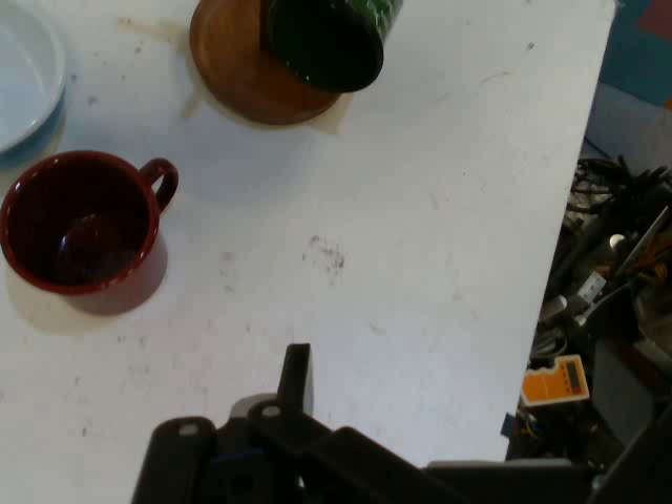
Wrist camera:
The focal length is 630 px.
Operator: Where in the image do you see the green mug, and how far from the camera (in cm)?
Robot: [327, 37], 49 centimeters
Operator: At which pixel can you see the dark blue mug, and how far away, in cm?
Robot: not in the image
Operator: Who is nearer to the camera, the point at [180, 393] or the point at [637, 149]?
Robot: the point at [180, 393]
